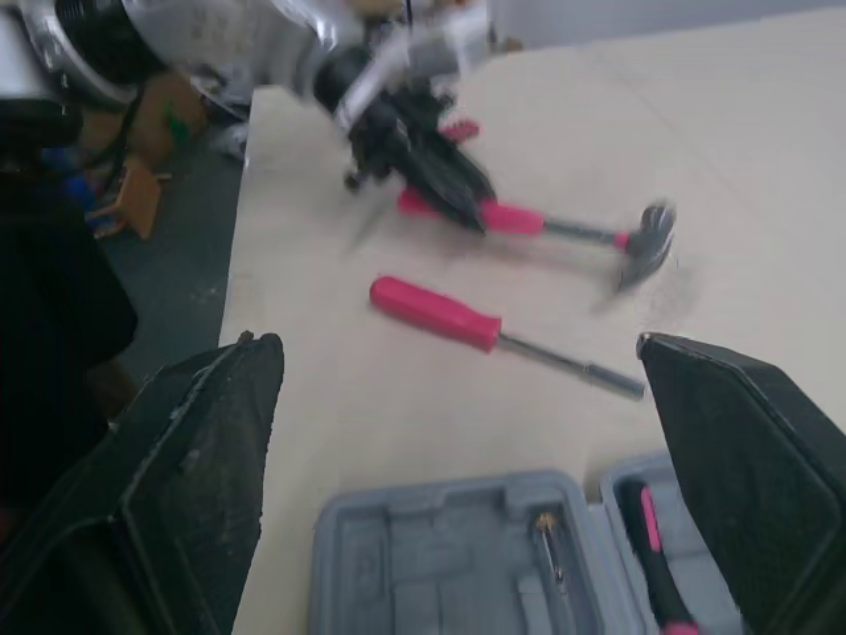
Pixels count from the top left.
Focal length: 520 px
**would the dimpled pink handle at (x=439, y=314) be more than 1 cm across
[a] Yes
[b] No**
a

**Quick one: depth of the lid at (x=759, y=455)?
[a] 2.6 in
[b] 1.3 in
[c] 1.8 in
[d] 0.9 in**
a

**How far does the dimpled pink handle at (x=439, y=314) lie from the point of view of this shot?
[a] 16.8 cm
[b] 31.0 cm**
b

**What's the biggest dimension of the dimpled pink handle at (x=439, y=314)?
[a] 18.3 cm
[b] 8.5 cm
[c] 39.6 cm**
b

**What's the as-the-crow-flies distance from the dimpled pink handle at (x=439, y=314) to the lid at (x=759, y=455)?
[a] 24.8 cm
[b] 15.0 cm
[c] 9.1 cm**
a

